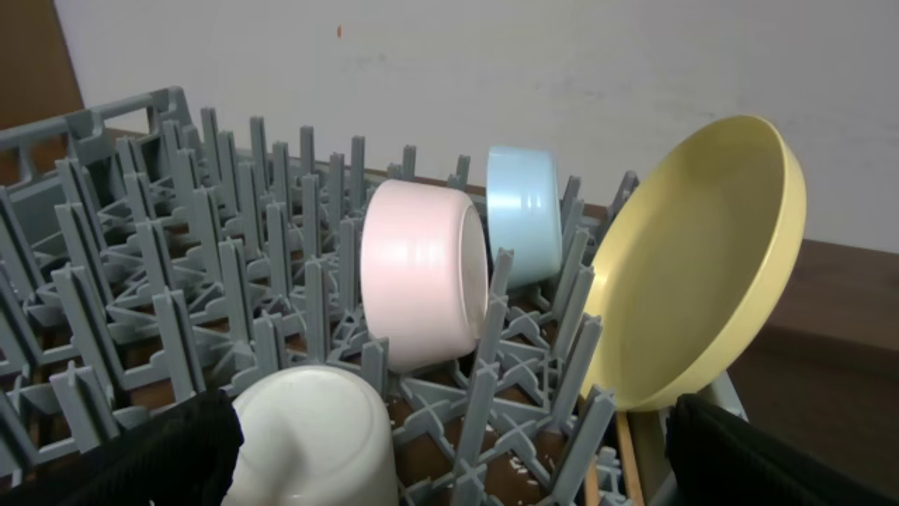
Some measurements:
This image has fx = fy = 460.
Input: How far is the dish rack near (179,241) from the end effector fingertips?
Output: Around 39 cm.
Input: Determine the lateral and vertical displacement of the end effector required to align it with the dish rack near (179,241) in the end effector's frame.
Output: 24 cm to the left, 9 cm down.
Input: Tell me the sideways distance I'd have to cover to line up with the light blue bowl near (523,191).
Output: 5 cm to the right.
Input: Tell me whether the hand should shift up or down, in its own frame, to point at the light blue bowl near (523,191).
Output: Down.
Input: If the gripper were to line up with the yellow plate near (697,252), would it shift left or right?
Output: Right.
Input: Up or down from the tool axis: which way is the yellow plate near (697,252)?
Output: Down.
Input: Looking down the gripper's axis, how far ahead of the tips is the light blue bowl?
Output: Around 23 cm.
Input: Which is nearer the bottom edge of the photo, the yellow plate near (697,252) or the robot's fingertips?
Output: The robot's fingertips.
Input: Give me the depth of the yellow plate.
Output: Around 28 cm.
